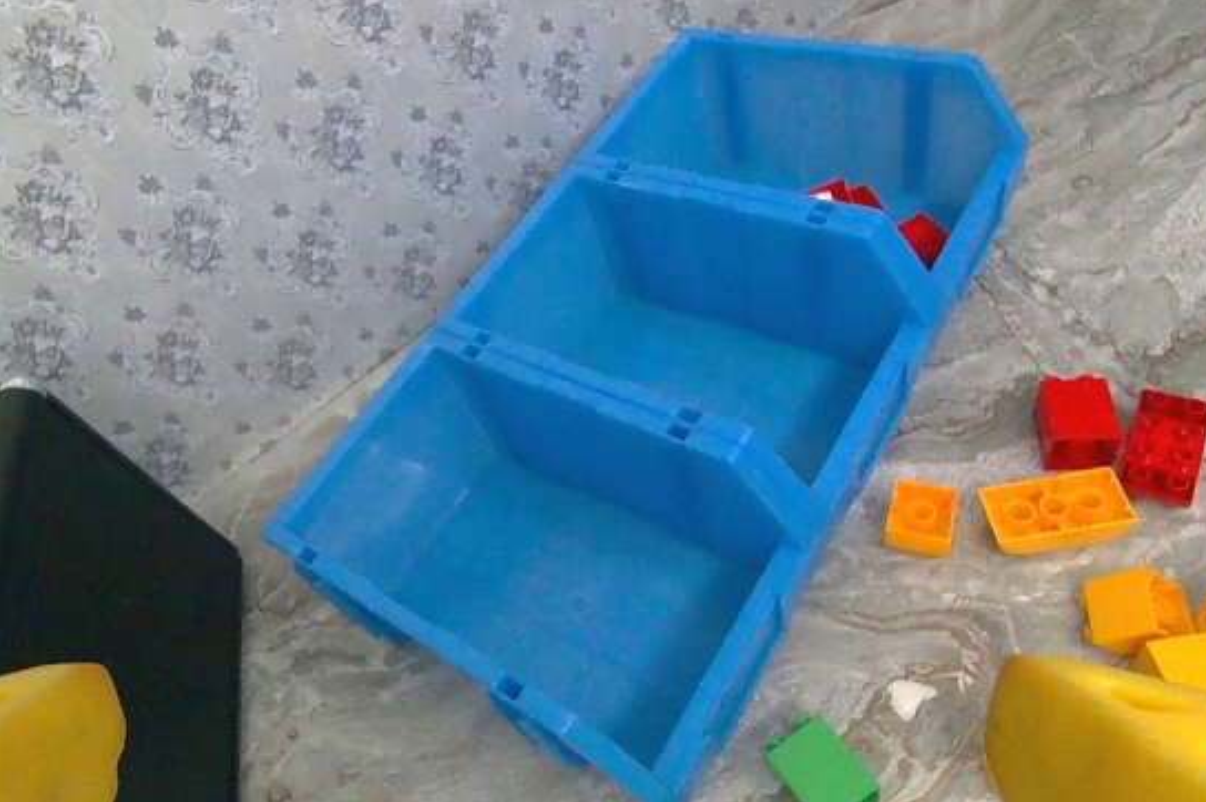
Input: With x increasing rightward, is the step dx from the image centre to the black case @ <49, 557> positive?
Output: no
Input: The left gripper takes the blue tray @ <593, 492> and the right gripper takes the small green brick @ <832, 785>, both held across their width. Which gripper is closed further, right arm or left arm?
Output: right arm
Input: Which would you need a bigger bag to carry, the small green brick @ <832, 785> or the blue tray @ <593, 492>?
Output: the blue tray
